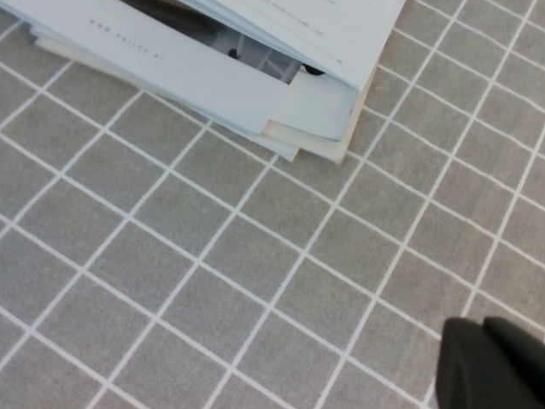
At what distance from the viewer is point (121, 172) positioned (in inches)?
12.38

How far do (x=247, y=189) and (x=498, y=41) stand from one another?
236mm

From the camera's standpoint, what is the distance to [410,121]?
0.36m

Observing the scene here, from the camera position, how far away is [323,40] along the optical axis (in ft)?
1.17

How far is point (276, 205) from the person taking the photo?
1.046ft

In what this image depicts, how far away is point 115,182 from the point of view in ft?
1.02

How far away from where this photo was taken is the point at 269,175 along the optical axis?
1.074ft

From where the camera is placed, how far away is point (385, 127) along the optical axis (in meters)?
0.36

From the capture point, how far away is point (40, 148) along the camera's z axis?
1.031ft

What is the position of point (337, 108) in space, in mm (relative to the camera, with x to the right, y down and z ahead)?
(43, -63, 344)

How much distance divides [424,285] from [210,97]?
0.575ft

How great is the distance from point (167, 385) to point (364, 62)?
0.24m

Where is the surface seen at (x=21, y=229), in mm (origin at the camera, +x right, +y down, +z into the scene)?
(-139, 14, 291)

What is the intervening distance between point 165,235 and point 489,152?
0.22 meters

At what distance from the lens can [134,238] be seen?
29.7 centimetres

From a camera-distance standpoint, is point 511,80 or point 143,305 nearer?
point 143,305

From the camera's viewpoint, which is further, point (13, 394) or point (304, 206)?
point (304, 206)

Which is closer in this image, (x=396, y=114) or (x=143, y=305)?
(x=143, y=305)

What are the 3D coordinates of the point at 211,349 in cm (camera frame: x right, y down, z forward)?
(-3.2, 7.7, 27.7)

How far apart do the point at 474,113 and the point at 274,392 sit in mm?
237

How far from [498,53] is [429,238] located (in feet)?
0.56
